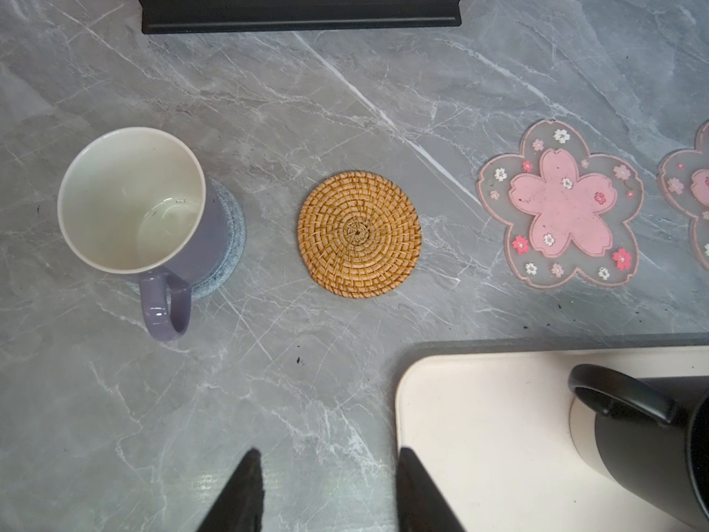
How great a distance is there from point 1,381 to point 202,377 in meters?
0.15

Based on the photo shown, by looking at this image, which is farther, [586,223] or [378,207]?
[586,223]

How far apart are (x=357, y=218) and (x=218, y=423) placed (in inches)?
7.51

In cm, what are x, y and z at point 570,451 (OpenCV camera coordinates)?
(16.8, 13.6, 29.2)

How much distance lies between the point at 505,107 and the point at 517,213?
0.335 feet

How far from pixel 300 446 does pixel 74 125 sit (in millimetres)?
328

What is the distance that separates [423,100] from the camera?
1.145 ft

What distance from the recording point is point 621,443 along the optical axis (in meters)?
0.24

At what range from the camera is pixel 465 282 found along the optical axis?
1.030 feet

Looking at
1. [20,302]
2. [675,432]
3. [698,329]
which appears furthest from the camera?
[698,329]

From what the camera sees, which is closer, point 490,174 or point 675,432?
point 675,432

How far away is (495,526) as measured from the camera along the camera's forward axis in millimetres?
273

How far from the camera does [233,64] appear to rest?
1.100ft

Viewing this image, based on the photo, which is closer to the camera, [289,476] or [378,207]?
[289,476]

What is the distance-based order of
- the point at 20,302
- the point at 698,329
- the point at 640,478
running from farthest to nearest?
the point at 698,329 → the point at 20,302 → the point at 640,478

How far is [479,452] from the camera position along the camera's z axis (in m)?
0.28

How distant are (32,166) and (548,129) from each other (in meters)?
0.47

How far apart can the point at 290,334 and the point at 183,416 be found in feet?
0.33

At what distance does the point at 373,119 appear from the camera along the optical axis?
1.110ft

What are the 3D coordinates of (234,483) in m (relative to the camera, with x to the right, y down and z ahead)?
(-0.027, 0.046, 0.078)

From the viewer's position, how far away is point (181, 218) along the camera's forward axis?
282 mm

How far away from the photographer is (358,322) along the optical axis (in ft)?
0.97

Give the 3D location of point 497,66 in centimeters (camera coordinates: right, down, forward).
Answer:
(14.1, -18.6, 36.7)
